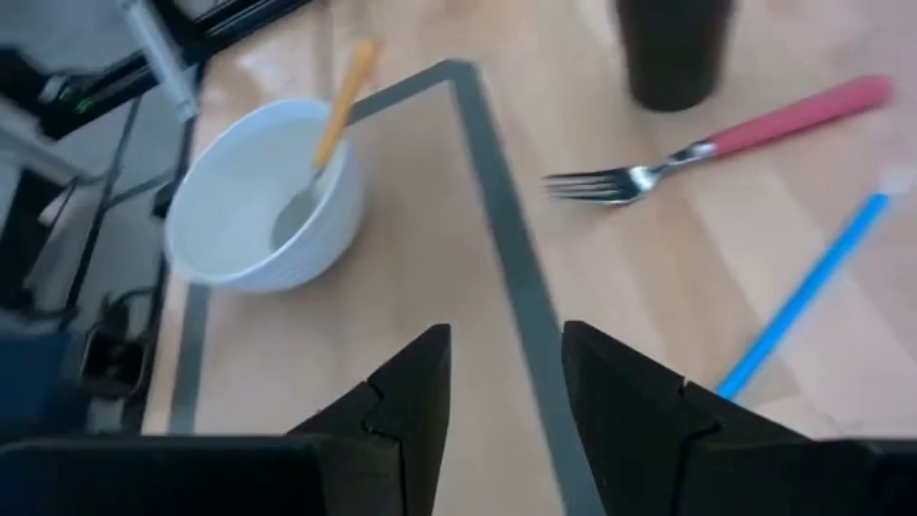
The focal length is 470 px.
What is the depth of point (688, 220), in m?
0.268
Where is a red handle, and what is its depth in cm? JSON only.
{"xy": [864, 92], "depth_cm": 25.7}
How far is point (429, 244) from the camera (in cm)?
33.1
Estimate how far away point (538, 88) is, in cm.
35.9
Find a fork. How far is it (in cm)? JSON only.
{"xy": [622, 185], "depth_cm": 28.8}
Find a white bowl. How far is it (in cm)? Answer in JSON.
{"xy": [247, 178], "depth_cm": 37.6}
